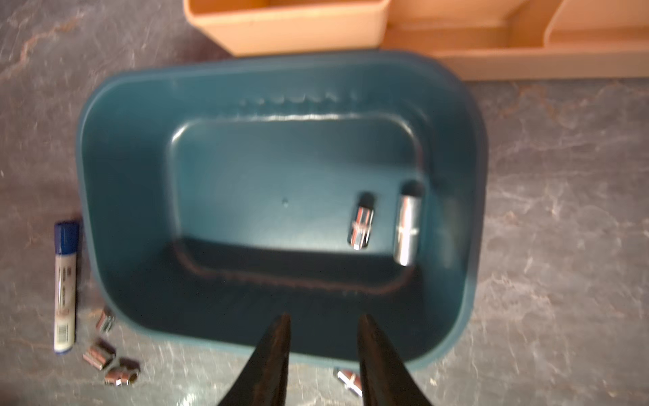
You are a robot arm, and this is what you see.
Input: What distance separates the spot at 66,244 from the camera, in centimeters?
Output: The distance from the camera to the spot at 66,244 is 23.5 centimeters.
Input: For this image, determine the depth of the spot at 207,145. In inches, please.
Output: The range from the camera to the spot at 207,145 is 7.9 inches.
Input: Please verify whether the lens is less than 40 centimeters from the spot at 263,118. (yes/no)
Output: yes
